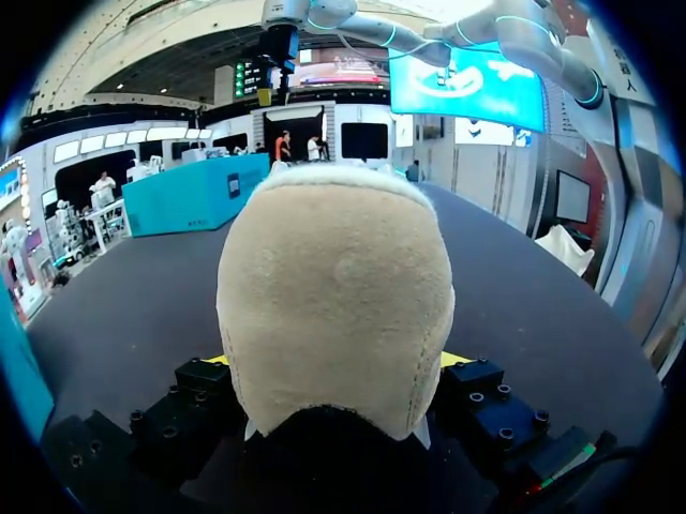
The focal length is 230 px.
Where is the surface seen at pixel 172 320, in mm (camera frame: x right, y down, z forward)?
(-160, 55, 166)

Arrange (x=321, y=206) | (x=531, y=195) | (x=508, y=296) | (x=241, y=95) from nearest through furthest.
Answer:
(x=321, y=206), (x=508, y=296), (x=531, y=195), (x=241, y=95)

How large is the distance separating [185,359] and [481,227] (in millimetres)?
503

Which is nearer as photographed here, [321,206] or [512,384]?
[321,206]

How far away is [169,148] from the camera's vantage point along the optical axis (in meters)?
4.478

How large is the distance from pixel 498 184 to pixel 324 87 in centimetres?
461.8

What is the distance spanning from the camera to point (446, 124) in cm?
407.8

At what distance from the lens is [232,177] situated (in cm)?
43.9

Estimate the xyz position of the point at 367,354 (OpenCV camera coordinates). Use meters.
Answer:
(0.006, 0.022, 0.051)

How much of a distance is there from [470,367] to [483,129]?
4.470 meters

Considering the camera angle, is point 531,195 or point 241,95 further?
point 241,95

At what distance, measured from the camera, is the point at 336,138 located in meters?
5.430

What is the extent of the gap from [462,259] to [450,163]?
16.864ft

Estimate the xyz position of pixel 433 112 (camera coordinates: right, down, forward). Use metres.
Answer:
(0.584, -0.944, 1.120)

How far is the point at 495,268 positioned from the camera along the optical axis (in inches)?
9.81

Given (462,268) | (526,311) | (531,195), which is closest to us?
(526,311)

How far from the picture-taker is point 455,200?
0.613 metres

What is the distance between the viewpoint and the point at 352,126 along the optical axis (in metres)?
5.266

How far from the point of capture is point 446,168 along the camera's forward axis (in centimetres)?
450.8

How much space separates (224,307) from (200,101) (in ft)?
25.646

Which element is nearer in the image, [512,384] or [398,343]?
[398,343]

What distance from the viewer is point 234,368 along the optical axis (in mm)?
56

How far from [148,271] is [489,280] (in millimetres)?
462
